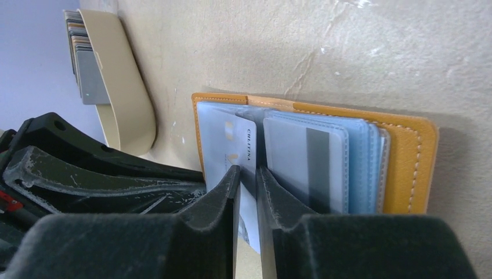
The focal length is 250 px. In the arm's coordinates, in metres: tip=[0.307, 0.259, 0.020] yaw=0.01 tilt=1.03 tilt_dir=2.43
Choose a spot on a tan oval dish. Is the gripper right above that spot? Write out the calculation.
Tan oval dish: at (127, 118)
Going straight down, the gripper lands at: (261, 165)
Offset right in the image ≈ -0.173 m
Offset up in the image ≈ 0.007 m
Image right, in the arm's axes = (cos(yaw), sin(yaw)) = (cos(0.01), sin(0.01)) = (1.000, 0.010)
Image up, in the arm's axes = (-sin(yaw), cos(yaw)) = (-0.010, 1.000)
Move = offset right · image right + offset up · image up = -0.173 · (1.000, 0.010) + 0.007 · (-0.010, 1.000) = (-0.173, 0.005) m
Target = tip + move = (0.307, 0.259) + (-0.173, 0.005) = (0.134, 0.264) m
Distance to move = √((-0.173)² + 0.005²) = 0.173 m
Lined up (within 0.02 m)? 0.173 ≥ 0.02, so no
